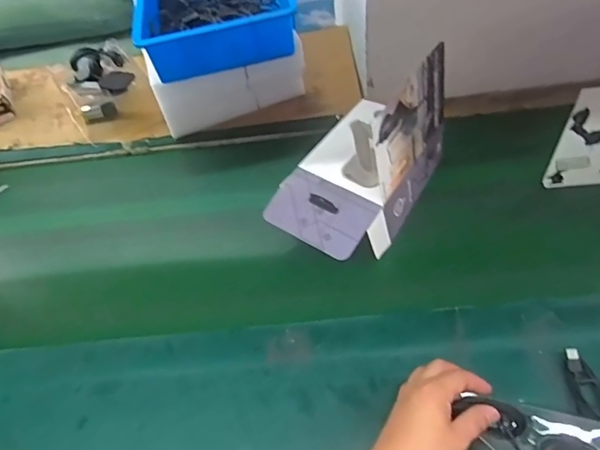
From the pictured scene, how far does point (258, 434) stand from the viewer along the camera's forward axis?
58.2 centimetres

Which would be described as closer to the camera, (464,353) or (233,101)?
(464,353)

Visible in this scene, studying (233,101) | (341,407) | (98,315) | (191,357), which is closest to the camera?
(341,407)

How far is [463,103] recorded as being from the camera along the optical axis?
1003 millimetres

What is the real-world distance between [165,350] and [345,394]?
0.257 meters

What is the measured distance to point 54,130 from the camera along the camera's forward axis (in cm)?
100.7

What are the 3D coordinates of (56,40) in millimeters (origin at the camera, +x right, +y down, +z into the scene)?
(-929, -703, 1800)

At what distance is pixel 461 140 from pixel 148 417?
2.412 feet

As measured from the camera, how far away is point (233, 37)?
0.773 metres

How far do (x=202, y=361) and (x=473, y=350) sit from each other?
36.5 centimetres

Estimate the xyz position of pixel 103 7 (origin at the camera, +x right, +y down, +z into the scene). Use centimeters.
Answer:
(-71.8, -79.5, 172.3)

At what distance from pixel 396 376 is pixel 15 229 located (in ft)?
2.309

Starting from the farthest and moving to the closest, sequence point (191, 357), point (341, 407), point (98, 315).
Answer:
point (98, 315) → point (191, 357) → point (341, 407)

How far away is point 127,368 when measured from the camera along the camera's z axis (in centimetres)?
64.4

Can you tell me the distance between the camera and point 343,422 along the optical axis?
1.905 ft

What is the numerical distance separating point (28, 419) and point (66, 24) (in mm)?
1583

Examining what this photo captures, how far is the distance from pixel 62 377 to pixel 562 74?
1112 millimetres

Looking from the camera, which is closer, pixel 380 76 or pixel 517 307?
pixel 517 307

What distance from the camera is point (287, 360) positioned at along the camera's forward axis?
0.637m

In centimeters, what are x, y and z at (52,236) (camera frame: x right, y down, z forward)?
(-44.2, 2.0, 84.1)

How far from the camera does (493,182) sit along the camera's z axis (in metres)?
0.919

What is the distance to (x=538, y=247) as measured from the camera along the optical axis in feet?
2.932

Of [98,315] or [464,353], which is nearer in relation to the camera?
[464,353]
